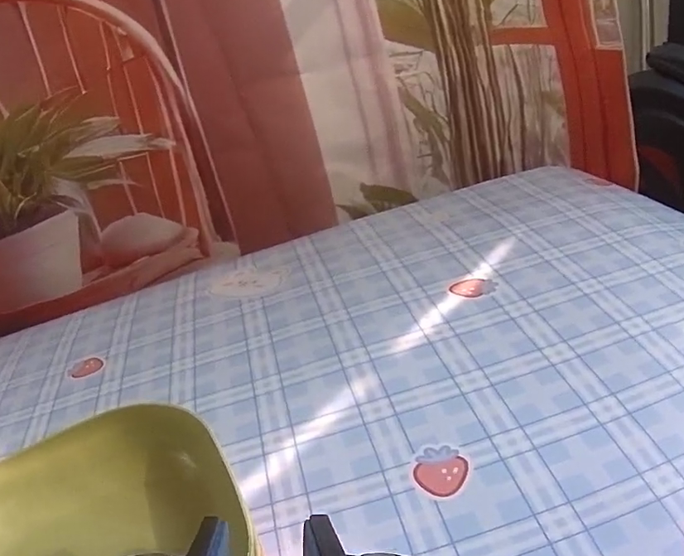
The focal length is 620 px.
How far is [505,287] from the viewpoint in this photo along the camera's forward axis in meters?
0.392

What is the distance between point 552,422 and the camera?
10.81 inches

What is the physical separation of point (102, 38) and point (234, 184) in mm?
209

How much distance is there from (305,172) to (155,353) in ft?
1.008

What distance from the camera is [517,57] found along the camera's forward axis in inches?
25.30

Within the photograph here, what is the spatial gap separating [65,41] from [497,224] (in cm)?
43.2

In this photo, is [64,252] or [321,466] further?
[64,252]

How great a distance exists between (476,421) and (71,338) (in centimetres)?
34.4

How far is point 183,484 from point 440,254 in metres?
0.270

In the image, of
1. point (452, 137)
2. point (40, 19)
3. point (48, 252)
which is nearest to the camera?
point (40, 19)

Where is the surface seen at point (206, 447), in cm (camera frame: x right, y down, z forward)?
(-5.3, 6.6, 23.2)

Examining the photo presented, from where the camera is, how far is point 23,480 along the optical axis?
0.253 m

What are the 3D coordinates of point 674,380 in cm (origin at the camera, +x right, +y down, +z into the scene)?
(17.0, 4.5, 27.8)

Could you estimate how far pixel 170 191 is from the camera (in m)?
0.629

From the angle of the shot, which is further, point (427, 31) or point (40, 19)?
point (427, 31)

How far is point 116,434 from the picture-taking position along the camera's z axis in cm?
26.6

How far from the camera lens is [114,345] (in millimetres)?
442

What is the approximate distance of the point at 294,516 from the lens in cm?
25.8

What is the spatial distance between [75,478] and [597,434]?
24.5cm

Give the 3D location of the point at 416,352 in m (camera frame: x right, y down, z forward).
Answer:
(0.042, 0.041, 0.348)

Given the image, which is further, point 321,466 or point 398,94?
point 398,94

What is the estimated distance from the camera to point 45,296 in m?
0.620

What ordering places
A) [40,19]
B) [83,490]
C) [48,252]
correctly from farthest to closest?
[48,252]
[40,19]
[83,490]
